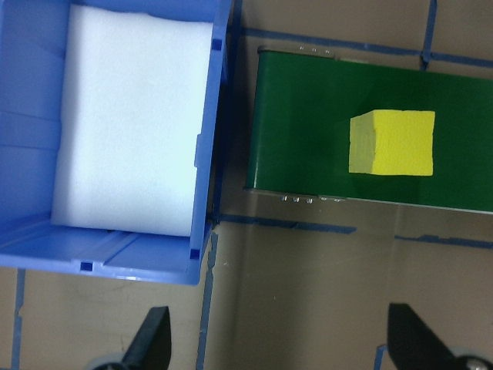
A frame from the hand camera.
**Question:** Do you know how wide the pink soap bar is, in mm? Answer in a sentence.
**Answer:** I don't see any pink soap bar in this image.

**Question:** Work out how far the yellow block is from the camera's viewpoint. (in mm) Tell me briefly.
**Answer:** Around 321 millimetres.

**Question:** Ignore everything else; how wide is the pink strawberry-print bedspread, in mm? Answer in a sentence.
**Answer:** I'd need a view that shows the pink strawberry-print bedspread, and this one doesn't.

